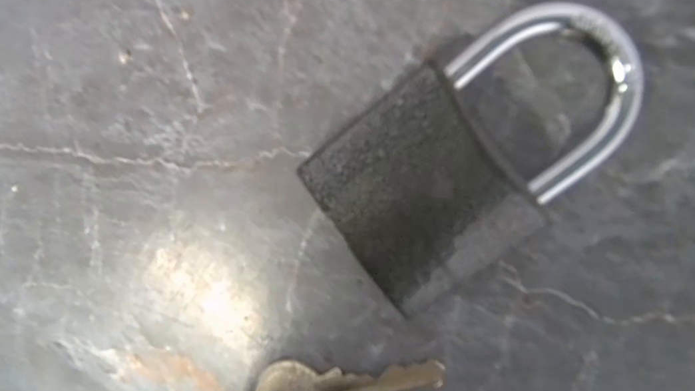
[request] open gripper how much for the padlock near (426, 199)?
[A] 0.03 meters
[B] 0.10 meters
[C] 0.05 meters
[D] 0.18 meters
[reply] A
[request] Give the depth of the padlock near (426, 199) relative to the camera.
[A] 0.07 meters
[B] 0.04 meters
[reply] A
